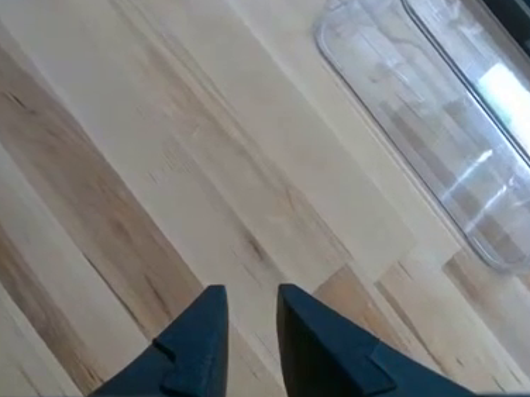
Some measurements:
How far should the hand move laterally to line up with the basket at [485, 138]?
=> Right by 19.2 cm.
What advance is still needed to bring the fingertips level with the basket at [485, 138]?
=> 24.1 cm.
